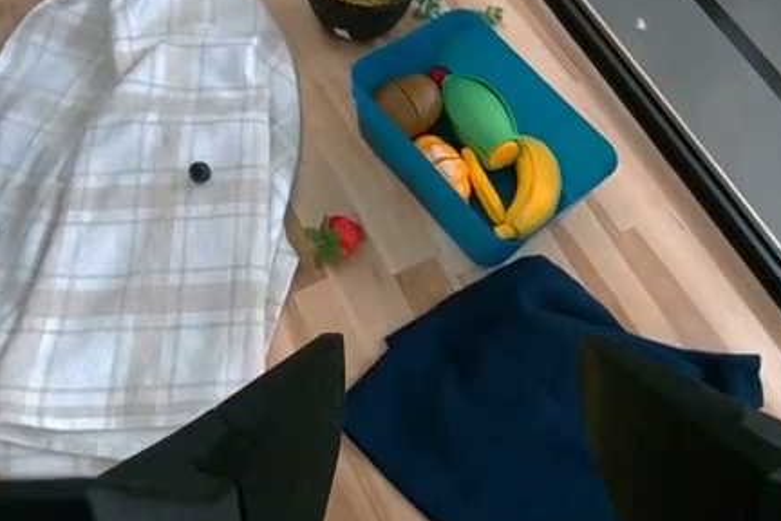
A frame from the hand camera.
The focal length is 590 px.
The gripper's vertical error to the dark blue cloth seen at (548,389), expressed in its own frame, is 17.6 centimetres down.
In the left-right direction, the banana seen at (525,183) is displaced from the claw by 7.7 centimetres right.
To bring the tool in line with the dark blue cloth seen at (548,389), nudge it right.
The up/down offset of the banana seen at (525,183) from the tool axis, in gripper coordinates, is 5.4 centimetres down.
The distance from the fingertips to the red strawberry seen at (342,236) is 32.1 centimetres.
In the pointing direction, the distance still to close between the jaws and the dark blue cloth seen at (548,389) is 25.6 centimetres.
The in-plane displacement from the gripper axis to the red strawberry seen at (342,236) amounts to 6.2 centimetres left and 7.9 centimetres down.
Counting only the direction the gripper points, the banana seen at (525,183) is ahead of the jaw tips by 35.9 centimetres.
